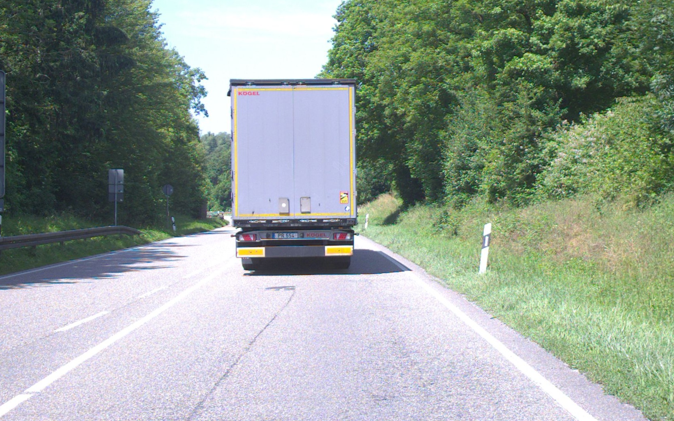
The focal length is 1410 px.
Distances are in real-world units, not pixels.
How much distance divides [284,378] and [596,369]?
2.76 m

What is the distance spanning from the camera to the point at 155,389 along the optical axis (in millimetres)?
11426

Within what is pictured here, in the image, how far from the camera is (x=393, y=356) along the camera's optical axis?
13.7 m

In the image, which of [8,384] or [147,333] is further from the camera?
[147,333]

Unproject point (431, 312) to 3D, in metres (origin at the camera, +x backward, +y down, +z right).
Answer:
(-19.39, 1.40, 1.30)

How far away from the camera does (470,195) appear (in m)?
64.4

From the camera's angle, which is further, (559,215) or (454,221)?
(454,221)

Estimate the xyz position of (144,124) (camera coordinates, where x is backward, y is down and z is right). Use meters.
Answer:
(-72.54, -4.40, -9.90)

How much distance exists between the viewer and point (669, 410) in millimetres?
10069

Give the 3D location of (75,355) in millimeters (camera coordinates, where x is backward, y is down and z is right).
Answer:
(-13949, 1423, -2586)

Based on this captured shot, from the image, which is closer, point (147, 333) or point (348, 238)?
point (147, 333)

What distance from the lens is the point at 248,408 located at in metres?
10.4

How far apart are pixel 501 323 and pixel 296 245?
11.8 metres

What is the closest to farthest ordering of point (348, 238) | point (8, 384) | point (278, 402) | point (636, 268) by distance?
point (278, 402) < point (8, 384) < point (636, 268) < point (348, 238)

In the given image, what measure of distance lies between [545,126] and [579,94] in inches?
84.9

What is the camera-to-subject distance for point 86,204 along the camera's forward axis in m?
68.2

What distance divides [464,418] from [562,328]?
6.26 metres

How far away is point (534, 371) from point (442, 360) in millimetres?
1148

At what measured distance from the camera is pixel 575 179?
40.6m

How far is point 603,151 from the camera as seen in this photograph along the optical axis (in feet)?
132

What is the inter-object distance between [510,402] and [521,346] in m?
3.94

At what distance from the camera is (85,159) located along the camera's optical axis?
67112 millimetres

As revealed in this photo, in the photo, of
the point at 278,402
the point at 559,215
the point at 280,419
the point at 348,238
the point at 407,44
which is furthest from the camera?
the point at 407,44
